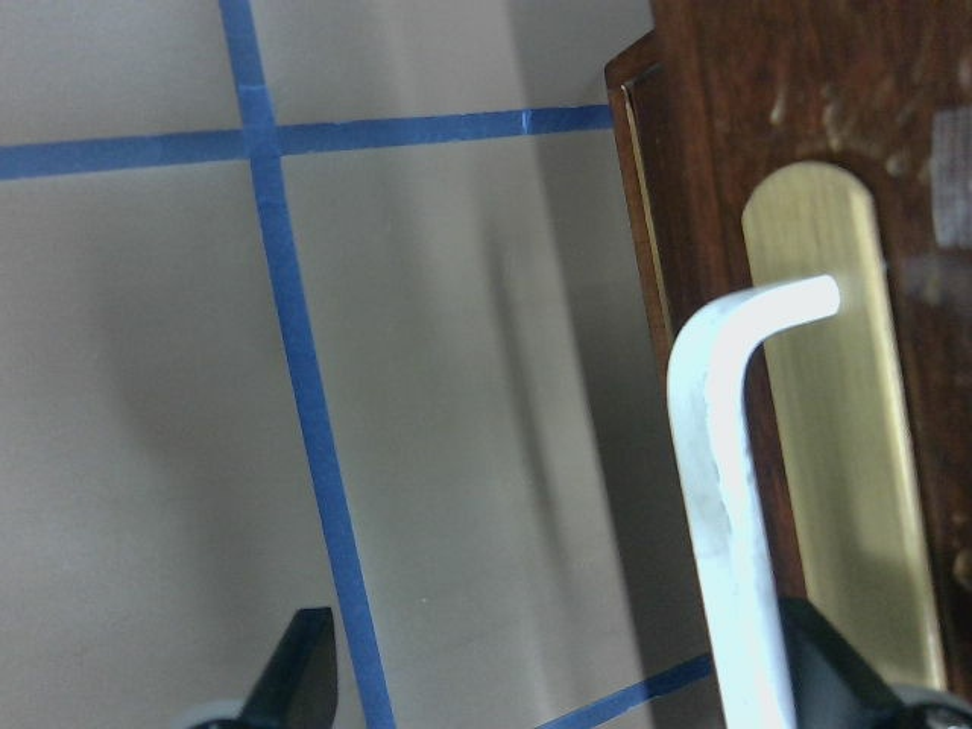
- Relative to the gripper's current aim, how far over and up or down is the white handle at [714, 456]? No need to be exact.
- It needs 30 mm right and 44 mm up.
